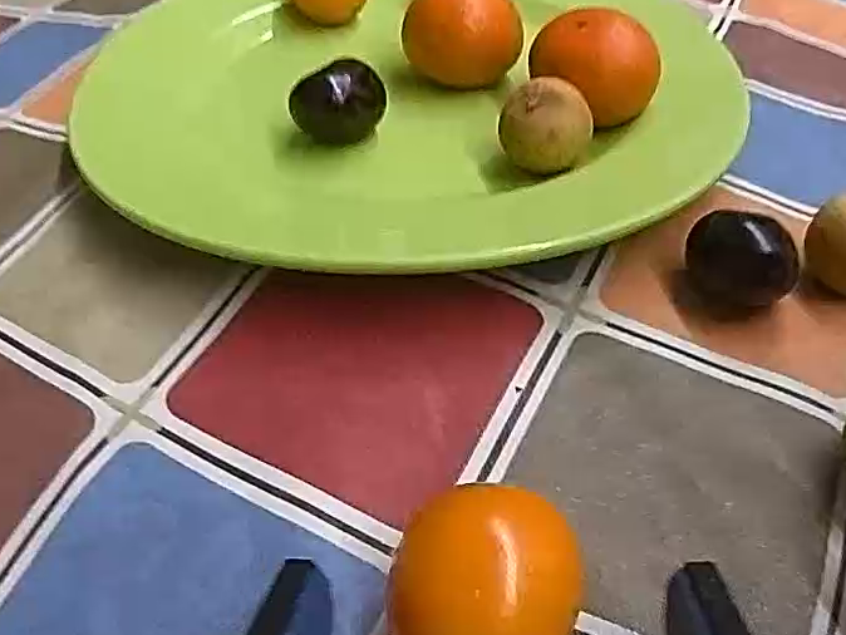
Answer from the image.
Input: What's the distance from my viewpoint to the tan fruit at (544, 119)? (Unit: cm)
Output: It's 20 cm away.
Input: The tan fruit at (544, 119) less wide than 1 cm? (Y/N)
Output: N
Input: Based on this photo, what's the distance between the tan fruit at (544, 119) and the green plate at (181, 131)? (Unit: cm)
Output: It's about 11 cm.
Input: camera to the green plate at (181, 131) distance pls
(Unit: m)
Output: Estimated at 0.21 m.
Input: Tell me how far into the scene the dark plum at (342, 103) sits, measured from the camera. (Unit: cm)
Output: That's 21 cm.
